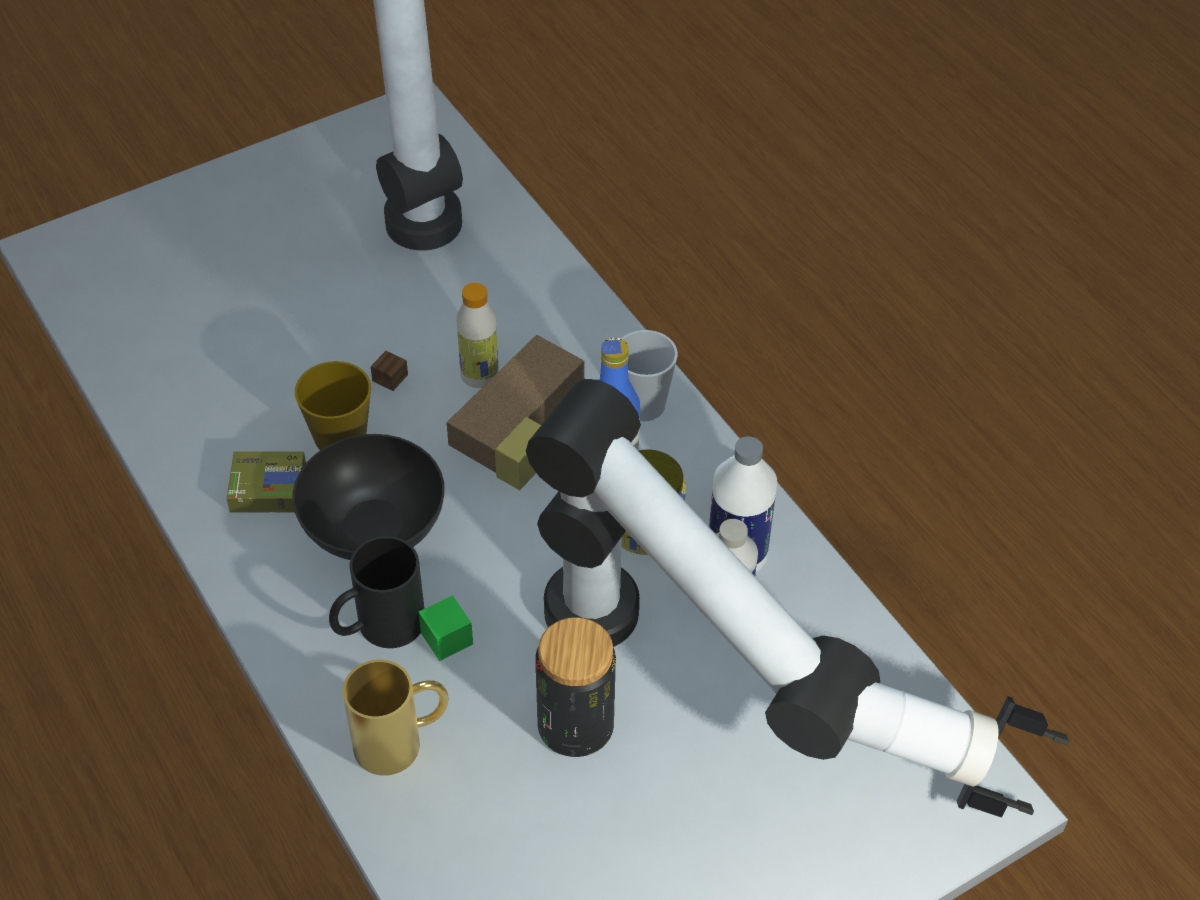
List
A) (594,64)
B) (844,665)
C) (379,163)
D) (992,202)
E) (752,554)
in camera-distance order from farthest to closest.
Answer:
(594,64) > (992,202) > (379,163) > (752,554) > (844,665)

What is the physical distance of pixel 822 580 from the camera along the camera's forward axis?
208.8 cm

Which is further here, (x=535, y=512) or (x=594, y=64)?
(x=594, y=64)

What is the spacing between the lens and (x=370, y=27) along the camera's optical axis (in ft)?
12.718

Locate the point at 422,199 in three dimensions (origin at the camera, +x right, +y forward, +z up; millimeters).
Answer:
(-227, 2356, 321)

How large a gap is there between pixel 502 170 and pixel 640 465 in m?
0.841

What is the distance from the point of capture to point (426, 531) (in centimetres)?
205.7

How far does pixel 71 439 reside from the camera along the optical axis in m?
3.156

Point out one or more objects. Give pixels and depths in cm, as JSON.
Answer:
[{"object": "bowl", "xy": [368, 493], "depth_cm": 215.4}]

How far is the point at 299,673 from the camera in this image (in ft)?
6.571

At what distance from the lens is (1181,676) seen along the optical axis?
9.422 feet

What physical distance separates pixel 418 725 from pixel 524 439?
38.5 centimetres

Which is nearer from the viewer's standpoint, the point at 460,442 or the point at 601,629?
the point at 601,629

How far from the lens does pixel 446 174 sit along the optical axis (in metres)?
2.354

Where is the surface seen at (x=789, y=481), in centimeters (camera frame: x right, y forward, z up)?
(32.1, 311.2, -5.3)

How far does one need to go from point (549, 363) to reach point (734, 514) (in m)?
0.356

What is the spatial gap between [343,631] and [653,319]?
147.1 centimetres

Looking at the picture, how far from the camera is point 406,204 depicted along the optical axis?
92.29 inches
